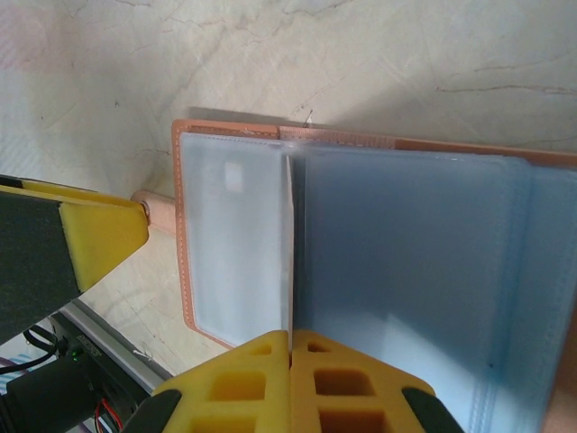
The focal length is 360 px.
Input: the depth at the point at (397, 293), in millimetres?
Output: 104 mm.
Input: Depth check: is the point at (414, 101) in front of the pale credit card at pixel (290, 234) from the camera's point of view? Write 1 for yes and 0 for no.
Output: 1
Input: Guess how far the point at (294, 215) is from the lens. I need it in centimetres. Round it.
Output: 12 cm.
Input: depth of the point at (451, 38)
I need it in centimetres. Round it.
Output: 9 cm.
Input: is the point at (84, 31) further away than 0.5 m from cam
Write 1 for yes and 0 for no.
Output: 0
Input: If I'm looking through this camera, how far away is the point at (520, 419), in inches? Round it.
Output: 4 in.
